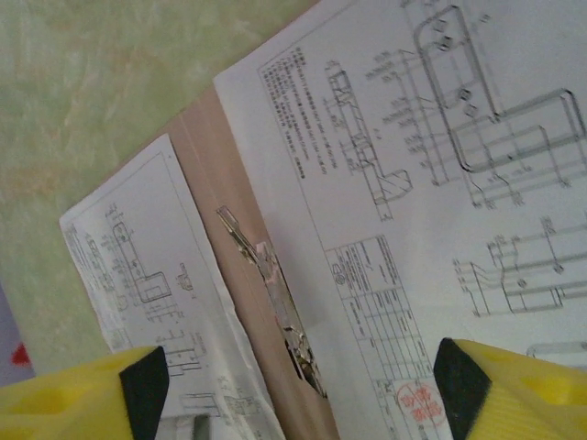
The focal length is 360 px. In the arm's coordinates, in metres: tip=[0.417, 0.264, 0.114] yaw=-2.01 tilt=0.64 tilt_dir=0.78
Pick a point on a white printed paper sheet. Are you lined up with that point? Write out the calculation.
White printed paper sheet: pixel (408, 132)
Spot straight below the gripper: (416, 258)
Error right in the picture ~ -0.006 m
Error up in the picture ~ 0.057 m
Picture right, in the arm's axes = (cos(yaw), sin(yaw)) = (cos(-2.01), sin(-2.01)) = (-0.425, -0.905)
Picture up, in the arm's axes = (-sin(yaw), cos(yaw)) = (0.905, -0.425)
Move = error right * picture right + error up * picture up = -0.006 * (-0.425, -0.905) + 0.057 * (0.905, -0.425) = (0.054, -0.019) m
New position = tip + move = (0.417, 0.264) + (0.054, -0.019) = (0.471, 0.245) m
Distance to move = sqrt(0.054**2 + (-0.019)**2) = 0.057 m
Lined up (within 0.02 m)? 0.057 >= 0.02, so no
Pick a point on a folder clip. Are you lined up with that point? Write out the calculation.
Folder clip: pixel (261, 256)
Spot straight below the gripper: (416, 258)
Error right in the picture ~ -0.093 m
Error up in the picture ~ -0.014 m
Picture right, in the arm's axes = (cos(yaw), sin(yaw)) = (cos(-2.01), sin(-2.01)) = (-0.425, -0.905)
Picture up, in the arm's axes = (-sin(yaw), cos(yaw)) = (0.905, -0.425)
Move = error right * picture right + error up * picture up = -0.093 * (-0.425, -0.905) + (-0.014) * (0.905, -0.425) = (0.027, 0.090) m
New position = tip + move = (0.417, 0.264) + (0.027, 0.090) = (0.444, 0.354) m
Distance to move = sqrt(0.027**2 + 0.090**2) = 0.094 m
Lined up (within 0.02 m)? 0.094 >= 0.02, so no
